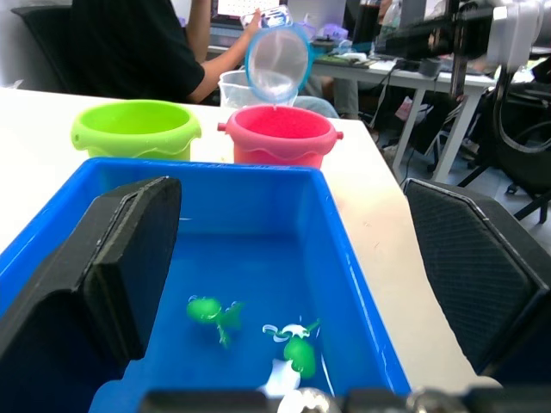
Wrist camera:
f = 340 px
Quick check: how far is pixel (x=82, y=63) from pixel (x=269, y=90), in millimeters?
Best guess: 692 mm.
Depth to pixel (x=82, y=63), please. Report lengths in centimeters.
It's roughly 85.9 cm from the lens.
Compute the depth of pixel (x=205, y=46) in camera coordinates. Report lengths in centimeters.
Around 98.4 cm.
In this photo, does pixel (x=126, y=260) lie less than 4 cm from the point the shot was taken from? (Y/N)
N
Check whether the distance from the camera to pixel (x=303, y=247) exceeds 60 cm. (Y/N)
N
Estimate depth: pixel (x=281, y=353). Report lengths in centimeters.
It's roughly 21.6 cm from the lens.
